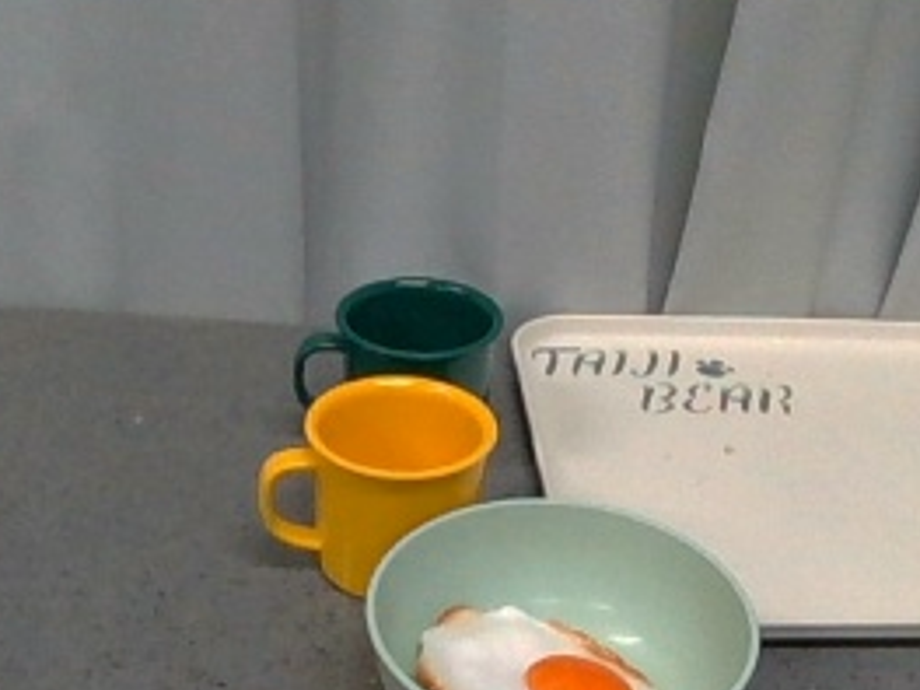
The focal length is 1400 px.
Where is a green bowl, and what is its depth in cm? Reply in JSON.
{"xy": [610, 576], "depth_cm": 53.5}
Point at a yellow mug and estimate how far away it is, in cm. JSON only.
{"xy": [400, 446], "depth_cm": 58.8}
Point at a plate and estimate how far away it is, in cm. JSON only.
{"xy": [890, 474], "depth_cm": 67.1}
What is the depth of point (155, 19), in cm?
69.2
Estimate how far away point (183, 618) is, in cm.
55.9
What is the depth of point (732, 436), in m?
0.69
